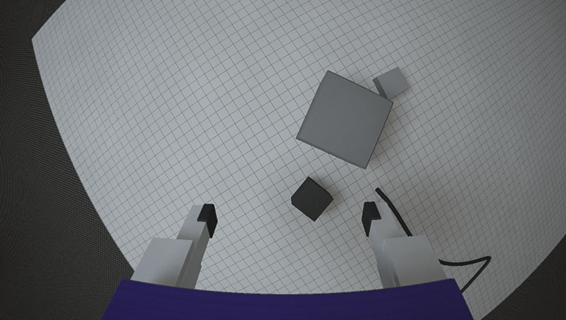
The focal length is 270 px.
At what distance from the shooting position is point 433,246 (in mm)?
280

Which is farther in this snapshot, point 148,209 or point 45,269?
point 45,269

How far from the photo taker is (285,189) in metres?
0.279

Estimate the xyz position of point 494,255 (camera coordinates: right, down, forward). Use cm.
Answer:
(29.2, 13.2, 28.0)

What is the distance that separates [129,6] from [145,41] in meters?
0.062

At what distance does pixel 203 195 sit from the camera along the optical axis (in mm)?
281

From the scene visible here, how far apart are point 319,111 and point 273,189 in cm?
10.4

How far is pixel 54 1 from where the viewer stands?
0.922m

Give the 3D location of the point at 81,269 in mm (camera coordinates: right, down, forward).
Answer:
(-1012, 550, 1027)

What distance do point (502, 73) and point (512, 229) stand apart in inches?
8.40

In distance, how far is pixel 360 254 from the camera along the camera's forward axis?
283 mm

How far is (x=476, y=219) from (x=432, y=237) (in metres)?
0.070

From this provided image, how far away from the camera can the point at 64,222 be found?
39.73 inches

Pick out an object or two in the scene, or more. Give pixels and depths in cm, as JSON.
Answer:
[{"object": "block", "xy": [345, 120], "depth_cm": 21.1}]

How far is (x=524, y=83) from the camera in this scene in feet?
0.855

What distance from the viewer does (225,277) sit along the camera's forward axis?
0.946 ft
